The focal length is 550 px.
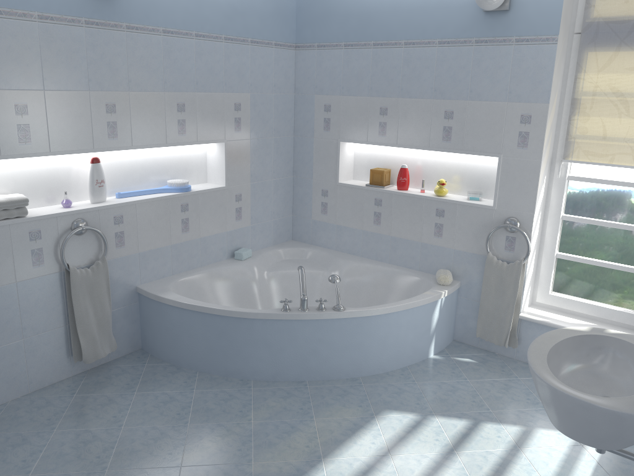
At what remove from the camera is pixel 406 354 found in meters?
3.52

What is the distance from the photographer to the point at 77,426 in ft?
9.29

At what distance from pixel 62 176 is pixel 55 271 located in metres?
0.57

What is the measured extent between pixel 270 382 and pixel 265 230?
147cm

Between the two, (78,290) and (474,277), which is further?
(474,277)

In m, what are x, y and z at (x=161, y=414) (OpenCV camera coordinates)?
(-0.84, 0.95, 2.96)

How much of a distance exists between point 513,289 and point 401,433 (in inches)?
49.6

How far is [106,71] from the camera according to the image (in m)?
3.13

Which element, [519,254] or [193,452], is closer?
[193,452]

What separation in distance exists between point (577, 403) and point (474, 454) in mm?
1198

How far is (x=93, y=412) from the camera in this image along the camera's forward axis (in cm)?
296

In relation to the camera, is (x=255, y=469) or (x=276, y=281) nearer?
(x=255, y=469)

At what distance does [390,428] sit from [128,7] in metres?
2.77

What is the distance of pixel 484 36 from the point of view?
3410 mm

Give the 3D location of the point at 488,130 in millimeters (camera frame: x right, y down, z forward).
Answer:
(1093, -686, 3504)

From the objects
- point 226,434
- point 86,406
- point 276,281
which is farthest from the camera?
point 276,281

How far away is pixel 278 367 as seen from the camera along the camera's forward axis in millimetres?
3302

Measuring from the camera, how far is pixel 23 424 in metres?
2.84

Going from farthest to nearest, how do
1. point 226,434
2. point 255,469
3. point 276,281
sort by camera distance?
point 276,281
point 226,434
point 255,469

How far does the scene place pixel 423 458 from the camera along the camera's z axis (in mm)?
2661

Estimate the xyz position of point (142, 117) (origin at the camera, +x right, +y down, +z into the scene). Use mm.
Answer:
(-1072, -738, 3364)

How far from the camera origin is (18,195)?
2.96 meters

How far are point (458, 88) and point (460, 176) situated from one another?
627 mm
